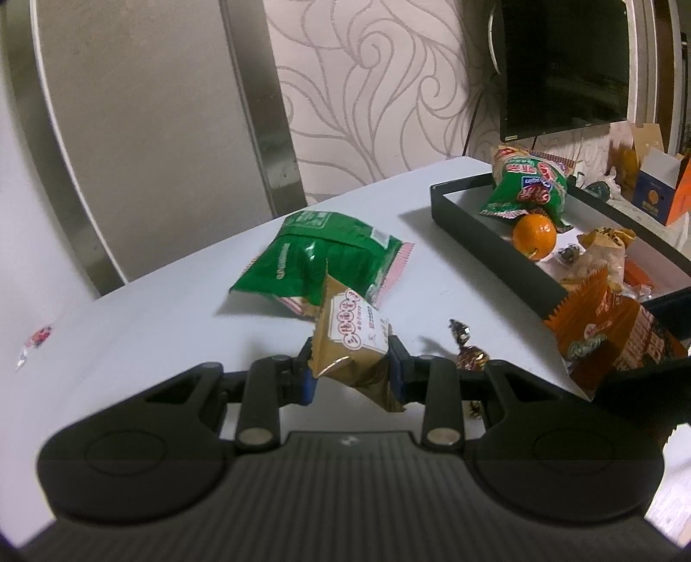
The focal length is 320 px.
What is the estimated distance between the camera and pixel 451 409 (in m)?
0.069

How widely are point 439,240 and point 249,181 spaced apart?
29.4 centimetres

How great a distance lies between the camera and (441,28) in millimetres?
494

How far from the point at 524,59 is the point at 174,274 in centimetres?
76.3

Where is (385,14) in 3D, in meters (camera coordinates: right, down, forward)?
(0.063, -0.452, 0.443)

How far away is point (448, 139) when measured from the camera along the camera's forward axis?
640 millimetres

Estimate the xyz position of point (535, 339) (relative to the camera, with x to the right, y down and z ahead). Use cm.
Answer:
(13.9, 5.5, 20.8)

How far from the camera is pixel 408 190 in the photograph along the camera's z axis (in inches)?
17.13

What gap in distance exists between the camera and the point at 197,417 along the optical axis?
6.3 centimetres

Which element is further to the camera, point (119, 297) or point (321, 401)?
point (119, 297)

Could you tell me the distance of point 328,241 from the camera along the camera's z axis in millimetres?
244

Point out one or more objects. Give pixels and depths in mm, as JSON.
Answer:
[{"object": "foil candy", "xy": [468, 353], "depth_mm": 193}, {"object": "black tray", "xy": [483, 242], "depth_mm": 274}, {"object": "green snack bag", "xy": [319, 259], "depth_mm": 240}, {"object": "white table", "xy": [150, 329], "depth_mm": 277}, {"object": "brown pastry packet", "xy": [352, 346], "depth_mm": 126}]

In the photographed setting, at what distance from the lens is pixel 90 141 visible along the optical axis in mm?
309

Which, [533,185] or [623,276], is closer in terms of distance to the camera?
[623,276]

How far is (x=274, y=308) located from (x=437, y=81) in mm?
551

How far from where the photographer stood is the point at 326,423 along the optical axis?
18.5 centimetres

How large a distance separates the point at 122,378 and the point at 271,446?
0.871 ft
